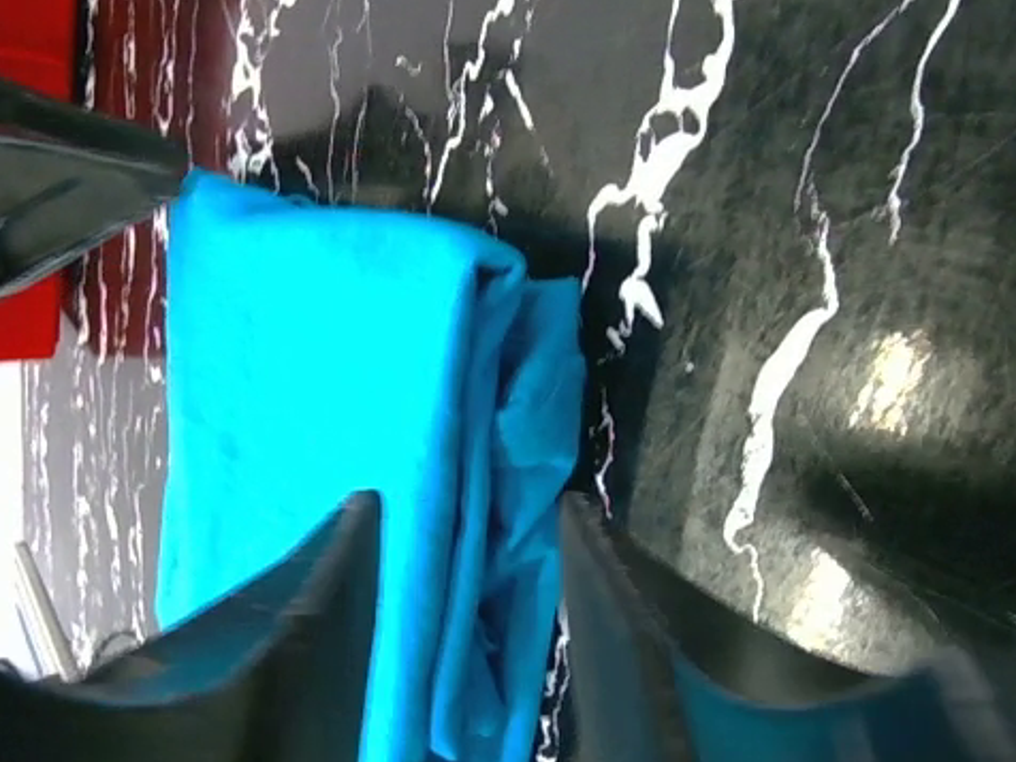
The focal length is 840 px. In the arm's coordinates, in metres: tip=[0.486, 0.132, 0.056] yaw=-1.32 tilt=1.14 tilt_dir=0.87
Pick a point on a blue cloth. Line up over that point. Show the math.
Blue cloth: pixel (357, 348)
Going straight down, the gripper lands at: (643, 486)
Gap right in the image ≈ -0.073 m
Gap up in the image ≈ 0.031 m
Image right, in the arm's axes = (cos(yaw), sin(yaw)) = (cos(-1.32), sin(-1.32)) = (0.248, -0.969)
Image up, in the arm's axes = (-sin(yaw), cos(yaw)) = (0.969, 0.248)
Move = gap right × image right + gap up × image up = -0.073 × (0.248, -0.969) + 0.031 × (0.969, 0.248) = (0.012, 0.078) m
Target = tip + move = (0.486, 0.132) + (0.012, 0.078) = (0.498, 0.210) m
Length of the move = √(0.012² + 0.078²) = 0.079 m
Lined up before the move (within 0.02 m)? 0.079 ≥ 0.02, so no
